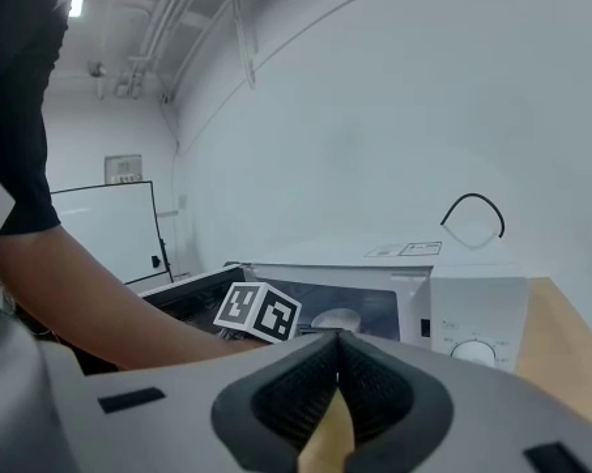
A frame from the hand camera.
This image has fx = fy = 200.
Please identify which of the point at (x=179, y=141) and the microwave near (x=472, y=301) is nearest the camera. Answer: The microwave near (x=472, y=301).
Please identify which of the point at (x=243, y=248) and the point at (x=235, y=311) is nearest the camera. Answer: The point at (x=235, y=311).
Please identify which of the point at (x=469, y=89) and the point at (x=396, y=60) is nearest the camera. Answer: The point at (x=469, y=89).
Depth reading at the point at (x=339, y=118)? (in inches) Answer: 29 in.
